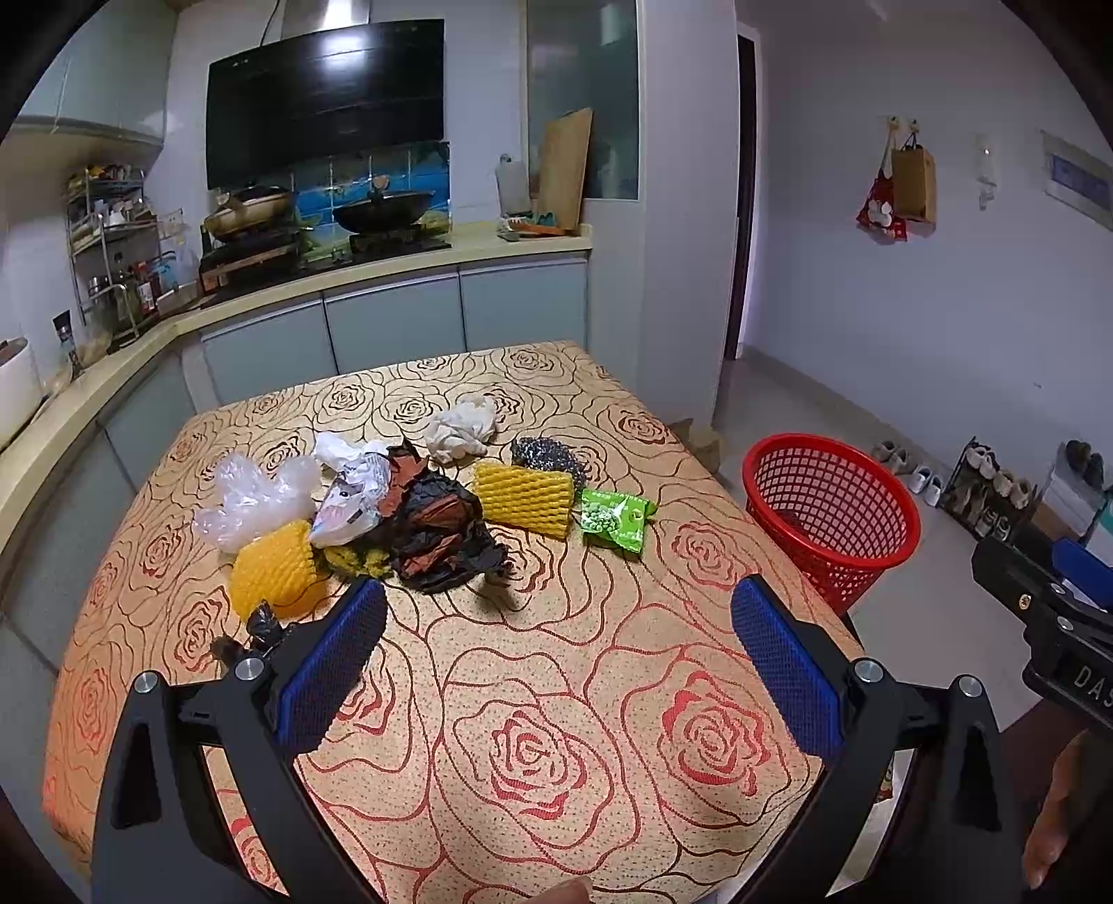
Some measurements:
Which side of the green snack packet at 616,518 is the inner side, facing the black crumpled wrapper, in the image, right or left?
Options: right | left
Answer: left
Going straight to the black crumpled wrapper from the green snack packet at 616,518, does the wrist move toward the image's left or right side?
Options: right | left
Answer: left
